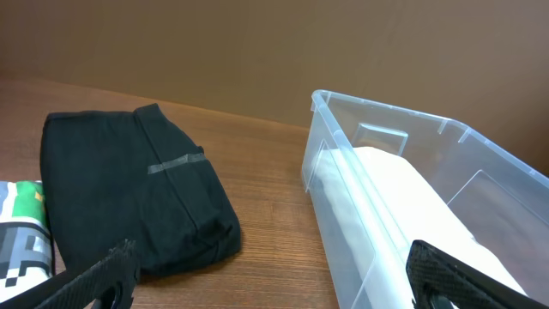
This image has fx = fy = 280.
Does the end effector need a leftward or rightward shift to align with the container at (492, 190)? right
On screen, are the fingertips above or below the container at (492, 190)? below
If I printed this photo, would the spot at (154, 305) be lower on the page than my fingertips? yes
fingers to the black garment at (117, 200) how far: 0.238 m
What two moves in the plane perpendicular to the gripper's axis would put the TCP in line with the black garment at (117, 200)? 0.157 m left, 0.089 m down
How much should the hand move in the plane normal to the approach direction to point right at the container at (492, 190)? 0.306 m right, 0.142 m down
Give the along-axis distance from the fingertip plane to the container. 0.256 m
